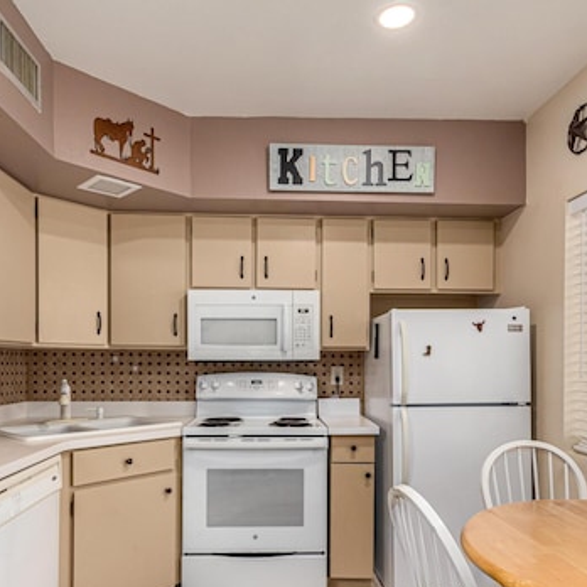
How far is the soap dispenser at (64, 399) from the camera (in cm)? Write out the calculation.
Endpoints: (65, 378), (65, 420)
Real size ≈ 23.4 cm
Size in pixels = 420 - 378 = 42 px
Focal length ≈ 520 px
Distance from the camera = focal length · real size / size in pixels = 520 · 23.4 / 42 = 289.7 cm
